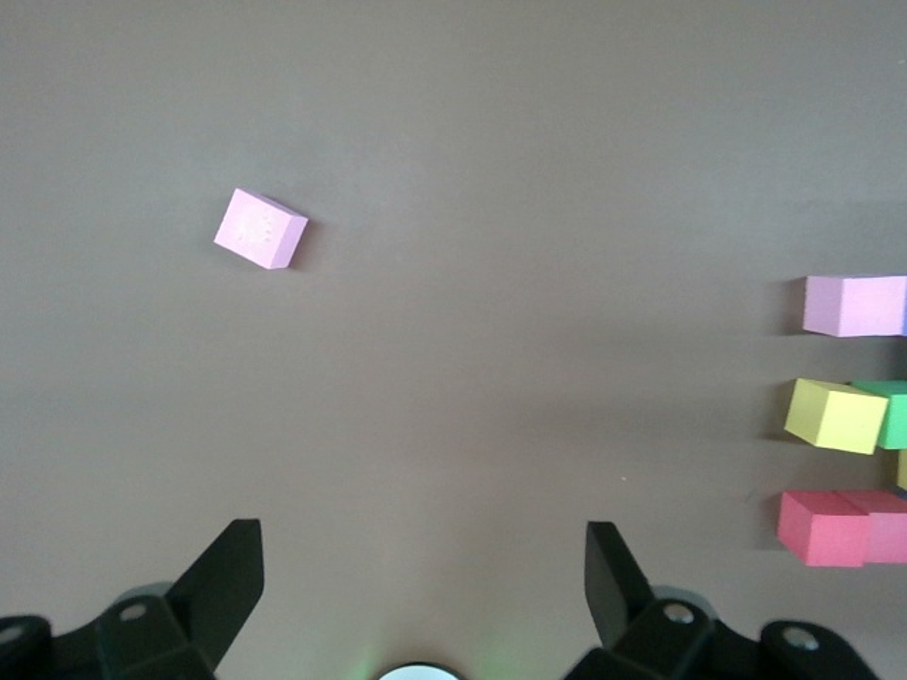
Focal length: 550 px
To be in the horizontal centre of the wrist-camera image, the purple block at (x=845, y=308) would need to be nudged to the left.
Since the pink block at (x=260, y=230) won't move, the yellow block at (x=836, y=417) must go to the left in the image to meet it.
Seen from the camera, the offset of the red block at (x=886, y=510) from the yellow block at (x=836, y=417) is 0.078 meters right, 0.107 meters down and 0.033 meters forward.
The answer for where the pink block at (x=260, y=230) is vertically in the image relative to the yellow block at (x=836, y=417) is up.
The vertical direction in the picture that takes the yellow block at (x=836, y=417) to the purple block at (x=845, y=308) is up.
